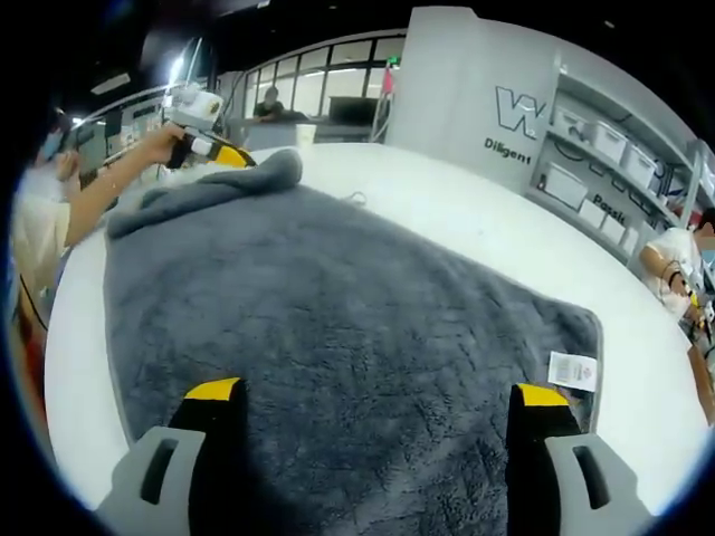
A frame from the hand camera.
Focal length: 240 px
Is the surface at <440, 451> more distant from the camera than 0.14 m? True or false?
False
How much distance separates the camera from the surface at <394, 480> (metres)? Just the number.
0.082
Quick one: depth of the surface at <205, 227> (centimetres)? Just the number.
22.4
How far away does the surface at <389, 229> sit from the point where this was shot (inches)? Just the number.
10.6
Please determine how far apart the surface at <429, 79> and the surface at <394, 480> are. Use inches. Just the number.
115.0
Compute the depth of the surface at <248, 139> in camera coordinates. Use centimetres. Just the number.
230.5
